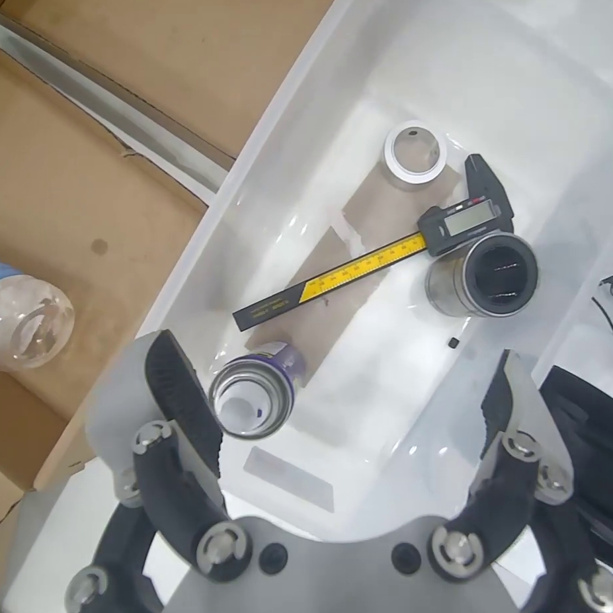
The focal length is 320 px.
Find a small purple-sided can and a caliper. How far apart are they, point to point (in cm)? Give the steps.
Small purple-sided can: pixel (256, 395), depth ≈ 15.2 cm
Caliper: pixel (358, 270), depth ≈ 25.0 cm
Gap in the image plane ≈ 9.7 cm
Depth gap = 25.0 − 15.2 = 9.8 cm
Straight-line distance = √(gap in the image plane² + depth gap²) = √(9.7² + 9.8²) = 13.8 cm
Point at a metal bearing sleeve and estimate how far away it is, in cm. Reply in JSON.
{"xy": [483, 277], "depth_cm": 19.9}
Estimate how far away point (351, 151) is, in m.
0.25
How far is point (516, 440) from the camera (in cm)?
8.5
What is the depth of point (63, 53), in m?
0.24
